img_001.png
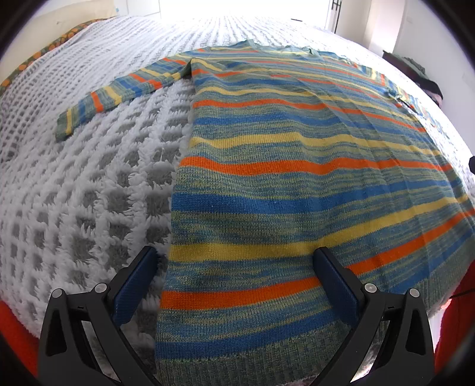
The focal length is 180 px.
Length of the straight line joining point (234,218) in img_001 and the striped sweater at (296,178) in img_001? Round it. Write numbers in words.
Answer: Six centimetres.
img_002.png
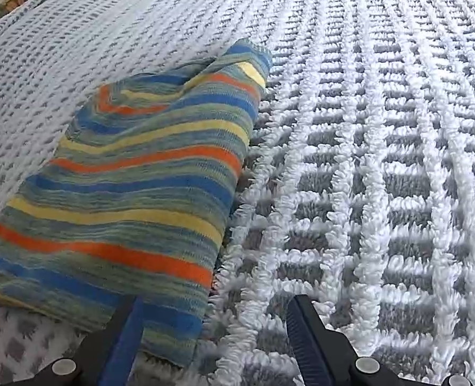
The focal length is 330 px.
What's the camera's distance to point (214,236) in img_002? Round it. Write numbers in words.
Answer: Nineteen centimetres.
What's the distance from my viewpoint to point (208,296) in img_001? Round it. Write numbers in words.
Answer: Nine centimetres.
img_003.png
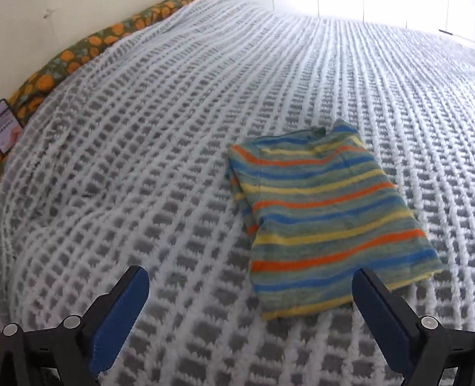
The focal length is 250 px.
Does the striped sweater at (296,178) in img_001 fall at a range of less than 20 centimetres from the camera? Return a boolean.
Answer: True
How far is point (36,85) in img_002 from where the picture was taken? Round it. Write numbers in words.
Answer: Fifty-two centimetres.
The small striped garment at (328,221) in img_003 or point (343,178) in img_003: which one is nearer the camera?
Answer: The small striped garment at (328,221) in img_003.
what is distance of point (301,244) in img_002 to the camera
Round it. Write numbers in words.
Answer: Eighteen centimetres.
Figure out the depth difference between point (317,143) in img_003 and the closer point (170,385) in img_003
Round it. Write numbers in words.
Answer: Fourteen centimetres.
